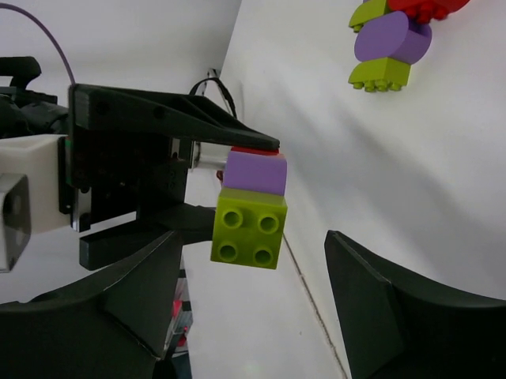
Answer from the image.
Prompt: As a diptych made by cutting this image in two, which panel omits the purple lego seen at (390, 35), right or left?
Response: Left

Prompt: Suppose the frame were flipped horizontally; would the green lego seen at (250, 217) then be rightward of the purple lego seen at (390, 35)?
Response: Yes

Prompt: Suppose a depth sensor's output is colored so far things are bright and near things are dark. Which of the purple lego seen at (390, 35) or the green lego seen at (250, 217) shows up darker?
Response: The green lego

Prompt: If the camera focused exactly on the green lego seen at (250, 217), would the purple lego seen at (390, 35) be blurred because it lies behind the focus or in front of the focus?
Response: Behind the focus

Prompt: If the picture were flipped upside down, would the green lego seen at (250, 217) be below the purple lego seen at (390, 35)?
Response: No

